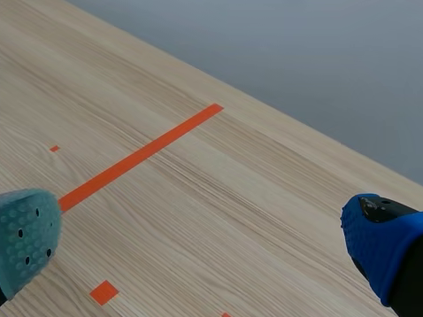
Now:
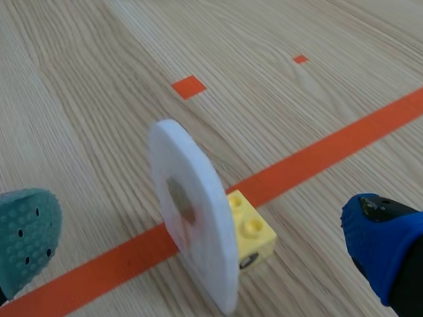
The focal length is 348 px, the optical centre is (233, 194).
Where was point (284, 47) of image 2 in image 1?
[45, 141]
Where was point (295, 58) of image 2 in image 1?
[51, 148]
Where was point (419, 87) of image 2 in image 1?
[125, 157]
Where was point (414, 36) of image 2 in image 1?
[129, 124]
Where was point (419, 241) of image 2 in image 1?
on the gripper
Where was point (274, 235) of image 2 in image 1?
hidden
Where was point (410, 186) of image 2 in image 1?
[108, 214]
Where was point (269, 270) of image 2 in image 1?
hidden
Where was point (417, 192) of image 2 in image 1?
[112, 217]
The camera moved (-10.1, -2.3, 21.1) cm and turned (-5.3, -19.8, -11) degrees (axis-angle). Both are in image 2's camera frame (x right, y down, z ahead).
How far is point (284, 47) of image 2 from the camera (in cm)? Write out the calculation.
Match in image 1: (45, 141)
Lens distortion: small
With the camera's turn undone = (45, 141) rotated by (5.3, 19.8, 11) degrees = (192, 94)
Parallax in x = 192 - 284 = -92 px
Pixels from centre = 192 - 233 = -41 px
Depth = (focal length * move right - pixels from centre * move ahead) / parallax = (348 * (-10.1) - (-41) * 21.1) / (-92) = (-3514.8 - (-865.1)) / (-92) = -2649.7 / (-92) = 28.8 cm
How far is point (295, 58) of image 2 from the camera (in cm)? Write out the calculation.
Match in image 1: (51, 148)
Lens distortion: small
With the camera's turn undone = (51, 148) rotated by (5.3, 19.8, 11) degrees = (196, 101)
Parallax in x = 196 - 295 = -99 px
Pixels from centre = 196 - 233 = -37 px
Depth = (focal length * move right - pixels from centre * move ahead) / parallax = (348 * (-10.1) - (-37) * 21.1) / (-99) = (-3514.8 - (-780.7)) / (-99) = -2734.1 / (-99) = 27.6 cm
